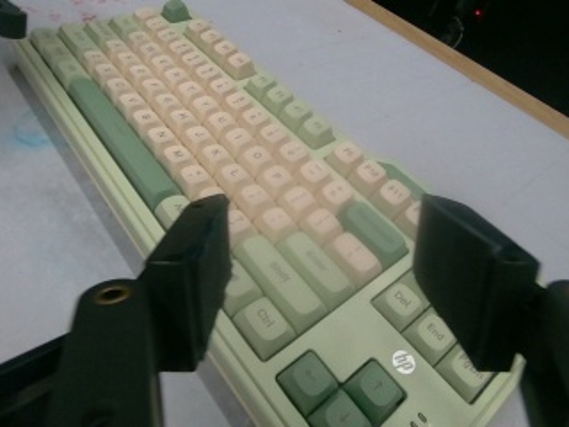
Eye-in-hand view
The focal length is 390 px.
**Question:** How far does point (368, 36) lie from the point of view of this shot (cm)? Round it. Tell me briefly.
**Answer:** 45 centimetres from the camera.

**Question:** Estimate depth: point (105, 314). Answer in cm. Round it. Tell me briefly.
**Answer:** Somewhere near 6 centimetres.

**Question:** Give the 3D distance separating point (368, 36) and point (523, 148). Answer in cm. Round it. Tell me briefly.
**Answer:** Best guess: 21 centimetres.

**Question:** In this picture, how far from the camera is point (386, 47) (cm)? Round it. Tell me briefly.
**Answer:** Depth: 43 centimetres.

**Question:** Verify: point (56, 283) has smaller depth from the camera than point (523, 148). (yes/no)
**Answer:** yes

**Question:** camera to point (47, 296) distance pls
Answer in cm. Round it. Tell me briefly.
**Answer:** Around 18 centimetres.

